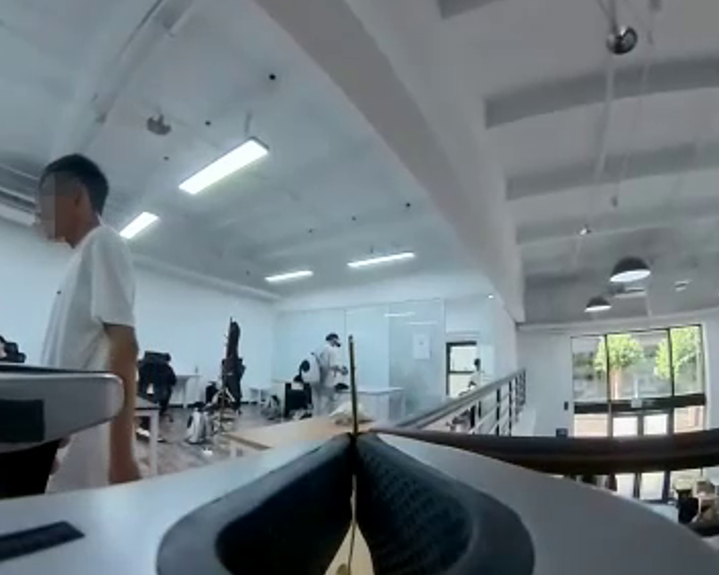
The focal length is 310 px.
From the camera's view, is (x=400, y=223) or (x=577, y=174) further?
(x=400, y=223)

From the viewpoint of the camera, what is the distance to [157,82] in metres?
2.21

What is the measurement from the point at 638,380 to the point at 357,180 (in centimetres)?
569.8

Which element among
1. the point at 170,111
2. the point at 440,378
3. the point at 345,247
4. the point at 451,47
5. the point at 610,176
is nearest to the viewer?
the point at 451,47

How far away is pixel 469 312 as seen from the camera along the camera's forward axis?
16.147ft

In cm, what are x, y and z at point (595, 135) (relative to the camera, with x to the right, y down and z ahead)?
(255.4, -164.4, 263.5)

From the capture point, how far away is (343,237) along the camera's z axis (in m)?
5.64

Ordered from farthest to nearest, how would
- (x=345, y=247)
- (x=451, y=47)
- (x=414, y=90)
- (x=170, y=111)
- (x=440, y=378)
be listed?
(x=345, y=247), (x=440, y=378), (x=170, y=111), (x=451, y=47), (x=414, y=90)

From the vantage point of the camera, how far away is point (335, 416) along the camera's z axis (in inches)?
75.40

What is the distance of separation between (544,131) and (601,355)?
13.297 feet

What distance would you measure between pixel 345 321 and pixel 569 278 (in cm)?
421.1

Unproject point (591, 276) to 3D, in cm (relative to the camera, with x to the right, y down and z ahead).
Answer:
(422.5, -20.5, 480.5)

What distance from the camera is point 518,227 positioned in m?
4.50

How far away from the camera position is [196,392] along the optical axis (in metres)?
4.83

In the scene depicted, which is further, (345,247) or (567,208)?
(345,247)

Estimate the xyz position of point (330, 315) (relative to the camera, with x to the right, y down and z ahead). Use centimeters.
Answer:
(-52.4, 50.6, 558.7)

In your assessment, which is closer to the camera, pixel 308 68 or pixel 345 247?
pixel 308 68

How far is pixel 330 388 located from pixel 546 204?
3899 mm

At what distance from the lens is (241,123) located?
2.88 m

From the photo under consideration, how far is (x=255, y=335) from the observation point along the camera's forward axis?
19.286ft

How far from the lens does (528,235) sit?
444.1 centimetres

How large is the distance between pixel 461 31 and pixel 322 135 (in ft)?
5.74

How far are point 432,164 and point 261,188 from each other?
11.069 feet
